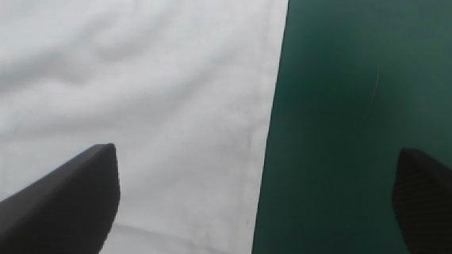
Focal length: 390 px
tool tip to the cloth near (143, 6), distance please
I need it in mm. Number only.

138

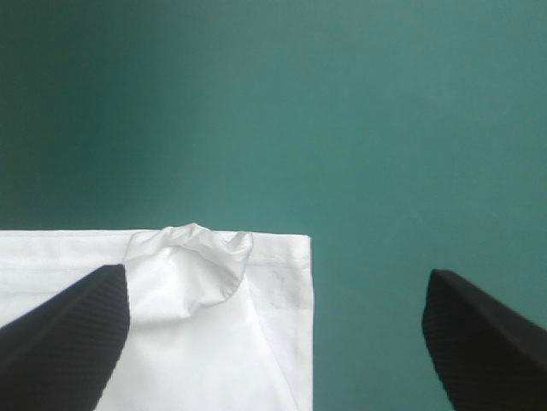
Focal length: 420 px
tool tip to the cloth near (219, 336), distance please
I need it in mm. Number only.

166

